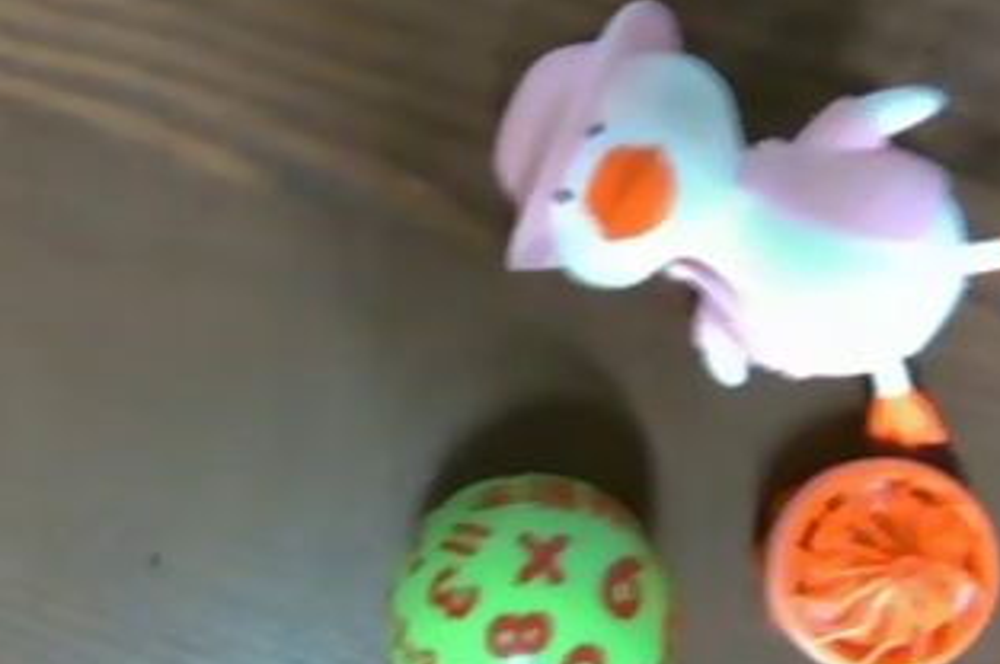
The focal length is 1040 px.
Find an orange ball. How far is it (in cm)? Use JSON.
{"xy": [880, 566], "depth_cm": 23.6}
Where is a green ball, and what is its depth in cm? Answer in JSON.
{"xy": [531, 617], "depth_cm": 20.6}
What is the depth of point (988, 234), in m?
0.257
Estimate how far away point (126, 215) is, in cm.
27.6
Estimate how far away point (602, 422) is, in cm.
26.8
